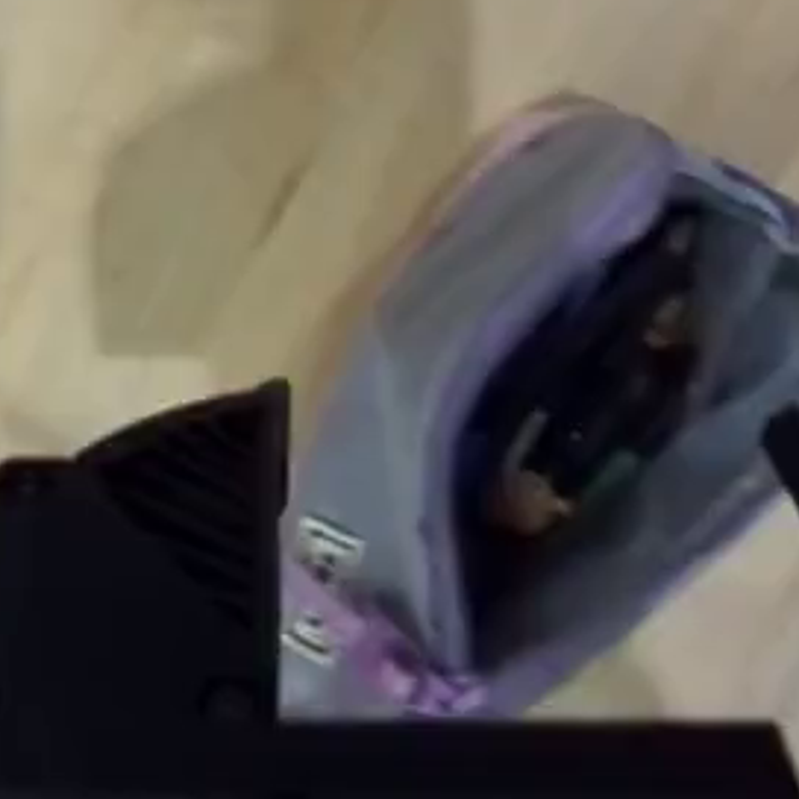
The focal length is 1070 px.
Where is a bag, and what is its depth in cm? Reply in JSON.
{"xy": [630, 301], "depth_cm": 32.0}
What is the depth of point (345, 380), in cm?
31.2
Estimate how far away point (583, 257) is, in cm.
24.4
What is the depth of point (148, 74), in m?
0.326
